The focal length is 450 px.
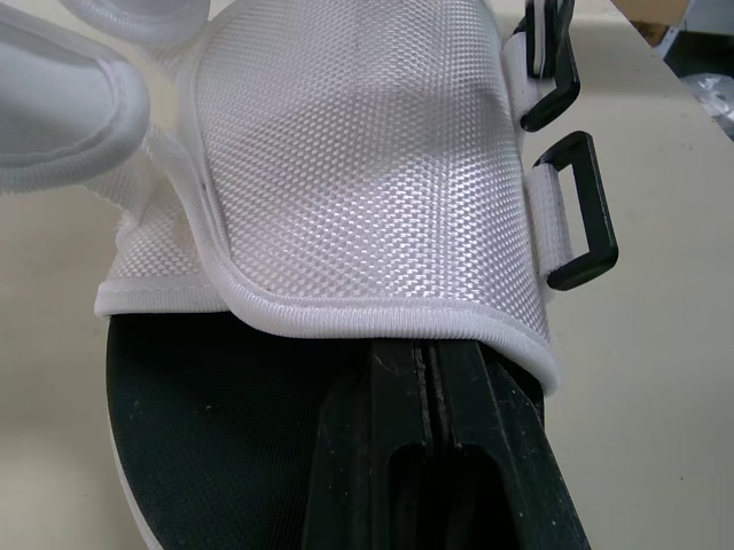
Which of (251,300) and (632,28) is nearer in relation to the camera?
(251,300)

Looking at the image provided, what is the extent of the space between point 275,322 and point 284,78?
0.211ft

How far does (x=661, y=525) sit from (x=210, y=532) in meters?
0.121

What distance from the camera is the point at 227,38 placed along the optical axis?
12.3 cm

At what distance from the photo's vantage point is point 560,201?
113 mm

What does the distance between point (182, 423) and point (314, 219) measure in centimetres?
5.3

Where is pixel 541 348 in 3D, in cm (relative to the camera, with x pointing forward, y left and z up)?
(8.4, -3.3, -1.3)

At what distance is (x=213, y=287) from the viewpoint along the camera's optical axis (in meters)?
0.099

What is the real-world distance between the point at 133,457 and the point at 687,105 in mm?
328

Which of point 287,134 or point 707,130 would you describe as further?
point 707,130

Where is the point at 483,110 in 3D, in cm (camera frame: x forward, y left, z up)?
(10.7, -2.8, 4.0)

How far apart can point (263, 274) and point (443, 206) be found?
0.122 ft

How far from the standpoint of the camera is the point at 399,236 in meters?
0.082

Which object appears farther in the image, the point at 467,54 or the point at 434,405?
the point at 467,54

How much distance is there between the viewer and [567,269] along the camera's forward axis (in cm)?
10.4

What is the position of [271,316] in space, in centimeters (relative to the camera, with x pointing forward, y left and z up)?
(7.7, 1.7, -0.7)

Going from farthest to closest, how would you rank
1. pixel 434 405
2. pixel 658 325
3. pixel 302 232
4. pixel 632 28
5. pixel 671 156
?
1. pixel 632 28
2. pixel 671 156
3. pixel 658 325
4. pixel 302 232
5. pixel 434 405

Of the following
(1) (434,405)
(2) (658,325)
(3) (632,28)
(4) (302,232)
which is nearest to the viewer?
(1) (434,405)

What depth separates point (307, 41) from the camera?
10.9 centimetres

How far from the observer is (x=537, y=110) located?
117mm

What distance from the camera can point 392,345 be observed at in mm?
70

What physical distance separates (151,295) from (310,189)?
0.047 metres

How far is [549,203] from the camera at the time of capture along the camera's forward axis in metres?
0.111
